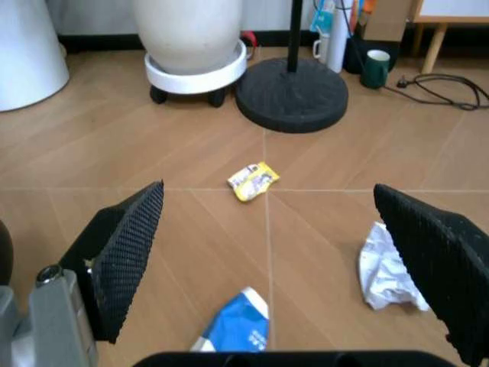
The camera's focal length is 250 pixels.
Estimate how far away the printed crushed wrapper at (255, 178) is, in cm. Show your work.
Actual size ≈ 11.7 cm
Edge pixels: (235, 192), (271, 169)
Size in pixels = √((271 − 235)² + (192 − 169)²) = 43 px
Depth = focal length × actual size ÷ size in pixels = 250 × 11.7 ÷ 43 = 68.0 cm
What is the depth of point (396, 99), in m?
0.93
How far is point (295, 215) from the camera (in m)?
0.61
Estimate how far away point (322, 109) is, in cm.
81.7
